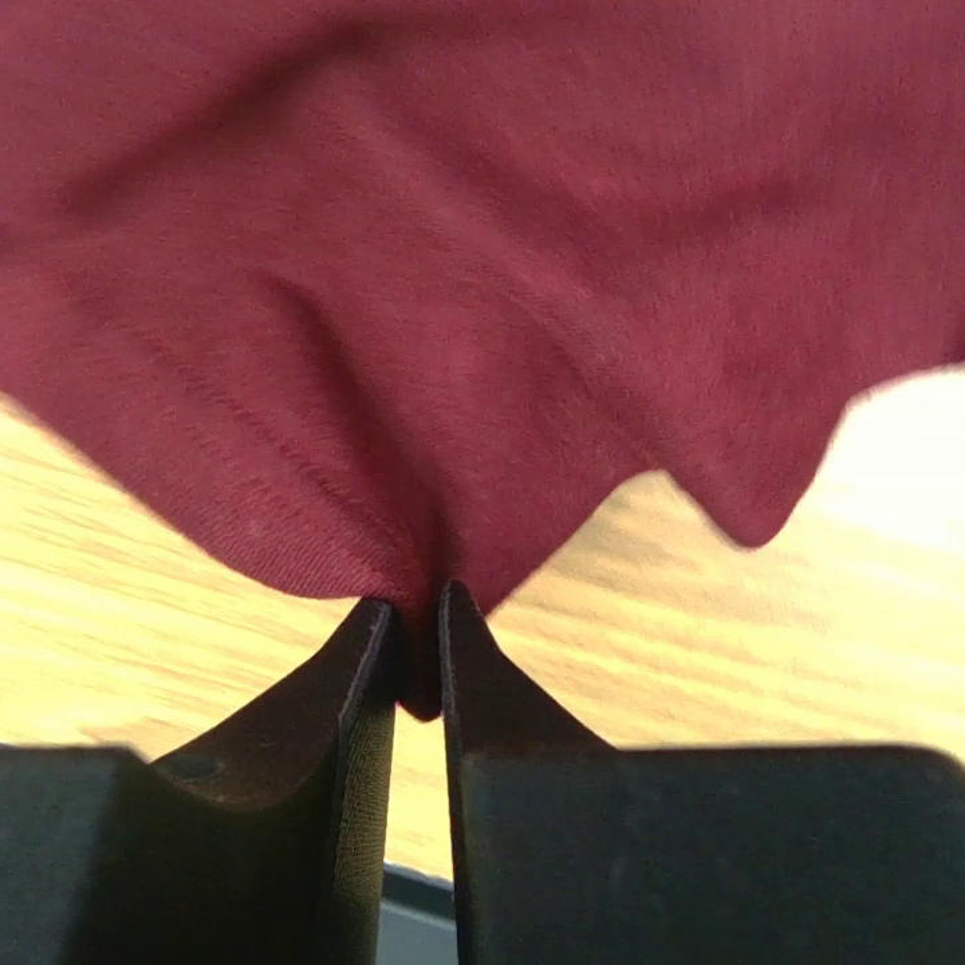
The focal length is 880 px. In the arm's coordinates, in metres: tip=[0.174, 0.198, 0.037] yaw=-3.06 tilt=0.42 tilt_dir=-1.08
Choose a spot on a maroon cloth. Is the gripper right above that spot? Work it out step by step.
Maroon cloth: at (396, 504)
Spot straight below the gripper: (442, 545)
Error right in the picture ≈ -0.008 m
Error up in the picture ≈ 0.008 m
Picture right, in the arm's axes = (cos(yaw), sin(yaw)) = (cos(-3.06), sin(-3.06)) = (-0.997, -0.082)
Picture up, in the arm's axes = (-sin(yaw), cos(yaw)) = (0.082, -0.997)
Move = error right × picture right + error up × picture up = -0.008 × (-0.997, -0.082) + 0.008 × (0.082, -0.997) = (0.009, -0.007) m
Goal = tip + move = (0.174, 0.198) + (0.009, -0.007) = (0.183, 0.191) m
Distance to move = √(0.009² + (-0.007)²) = 0.011 m
Lined up (within 0.02 m)? 0.011 < 0.02, so yes
